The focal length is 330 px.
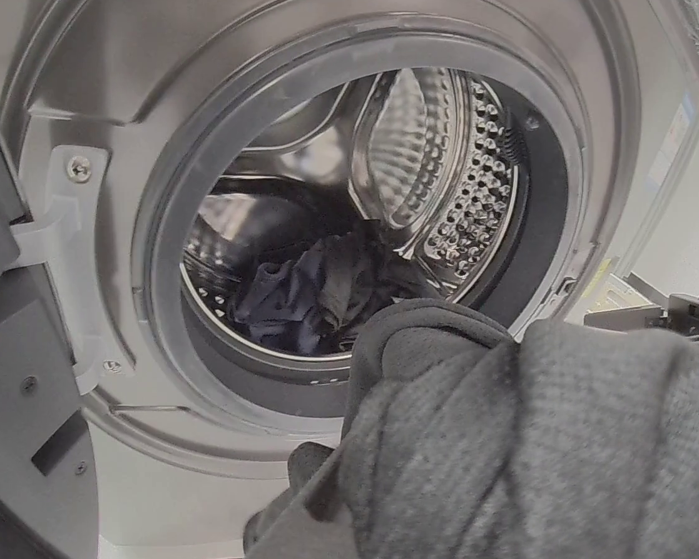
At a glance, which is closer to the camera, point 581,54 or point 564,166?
point 581,54

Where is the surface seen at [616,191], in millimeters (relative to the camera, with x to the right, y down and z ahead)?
(239, -74, 223)

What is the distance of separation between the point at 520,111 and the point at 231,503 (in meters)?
0.45

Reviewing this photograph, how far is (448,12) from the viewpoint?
0.345 feet

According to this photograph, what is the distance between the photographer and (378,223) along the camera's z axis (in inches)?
17.09

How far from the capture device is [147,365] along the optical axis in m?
0.17

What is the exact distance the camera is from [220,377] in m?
0.22

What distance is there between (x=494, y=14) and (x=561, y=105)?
0.245 feet

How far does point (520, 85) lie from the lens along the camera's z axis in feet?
0.43

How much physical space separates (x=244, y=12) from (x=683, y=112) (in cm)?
39.0

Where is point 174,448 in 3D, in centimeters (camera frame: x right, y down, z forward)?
(-13.8, 13.2, 23.1)

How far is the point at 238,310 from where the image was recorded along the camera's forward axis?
42.1cm

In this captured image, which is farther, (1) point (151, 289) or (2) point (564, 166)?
(2) point (564, 166)

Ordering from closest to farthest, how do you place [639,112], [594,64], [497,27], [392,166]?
[497,27]
[594,64]
[639,112]
[392,166]

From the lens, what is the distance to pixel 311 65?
0.347ft

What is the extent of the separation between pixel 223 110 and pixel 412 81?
0.39m

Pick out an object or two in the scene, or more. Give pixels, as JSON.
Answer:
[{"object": "garment", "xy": [568, 465]}, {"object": "drum", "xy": [443, 164]}]

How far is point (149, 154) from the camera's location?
0.11m
